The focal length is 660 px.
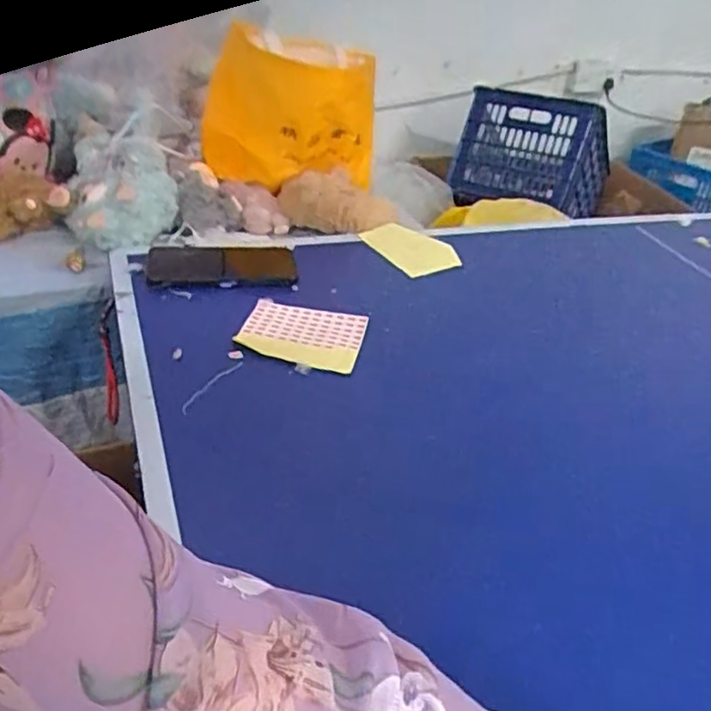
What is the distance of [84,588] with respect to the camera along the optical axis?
8.90 inches

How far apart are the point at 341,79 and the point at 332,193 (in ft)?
0.454

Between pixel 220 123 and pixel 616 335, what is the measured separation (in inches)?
22.52

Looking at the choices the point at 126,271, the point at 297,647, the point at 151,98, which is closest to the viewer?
the point at 297,647

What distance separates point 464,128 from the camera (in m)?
1.658

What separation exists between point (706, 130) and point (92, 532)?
231.2cm

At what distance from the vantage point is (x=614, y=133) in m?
2.089

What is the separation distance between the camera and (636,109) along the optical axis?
2017 millimetres

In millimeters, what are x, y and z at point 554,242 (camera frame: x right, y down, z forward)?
(260, -147, 862)

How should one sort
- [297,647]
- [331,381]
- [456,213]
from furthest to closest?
[456,213] > [331,381] > [297,647]

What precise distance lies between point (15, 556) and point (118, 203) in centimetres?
62.7

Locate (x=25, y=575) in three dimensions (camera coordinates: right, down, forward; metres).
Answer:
(-0.108, 0.072, 0.215)

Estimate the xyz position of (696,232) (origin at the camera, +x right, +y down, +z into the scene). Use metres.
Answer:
(0.514, -0.185, 0.994)

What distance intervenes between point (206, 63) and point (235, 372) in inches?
27.85

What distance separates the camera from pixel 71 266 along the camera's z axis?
2.424ft

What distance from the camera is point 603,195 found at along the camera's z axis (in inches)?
64.79

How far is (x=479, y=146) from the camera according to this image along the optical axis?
65.82 inches

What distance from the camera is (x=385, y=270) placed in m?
0.787

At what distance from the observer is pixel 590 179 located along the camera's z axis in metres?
1.615

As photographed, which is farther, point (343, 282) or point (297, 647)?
point (343, 282)

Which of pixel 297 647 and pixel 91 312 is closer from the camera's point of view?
pixel 297 647

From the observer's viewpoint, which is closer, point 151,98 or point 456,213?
point 151,98

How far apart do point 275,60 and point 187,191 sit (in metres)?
0.190
